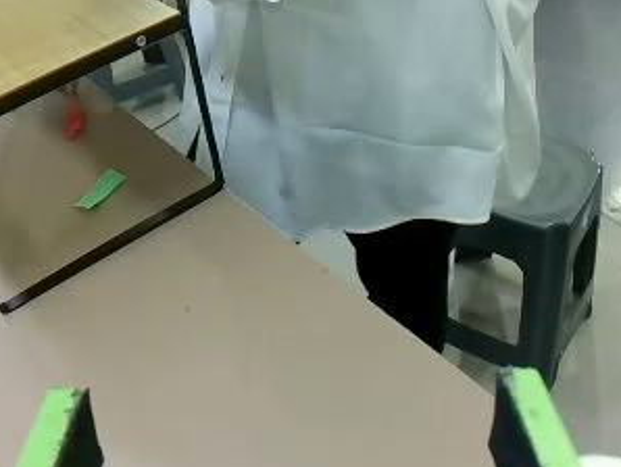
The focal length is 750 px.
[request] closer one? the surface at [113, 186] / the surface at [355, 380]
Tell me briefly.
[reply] That would be the surface at [355, 380].
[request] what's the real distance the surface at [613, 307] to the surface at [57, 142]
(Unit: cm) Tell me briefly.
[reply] Just about 125.1 cm.
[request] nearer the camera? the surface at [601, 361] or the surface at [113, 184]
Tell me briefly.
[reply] Going with the surface at [113, 184].
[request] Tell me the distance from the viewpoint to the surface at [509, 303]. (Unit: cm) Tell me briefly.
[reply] 153.7 cm from the camera.
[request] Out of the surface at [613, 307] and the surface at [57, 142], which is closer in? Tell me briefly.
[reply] The surface at [57, 142].
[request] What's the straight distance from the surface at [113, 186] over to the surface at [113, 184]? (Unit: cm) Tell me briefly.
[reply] Around 0.3 cm.
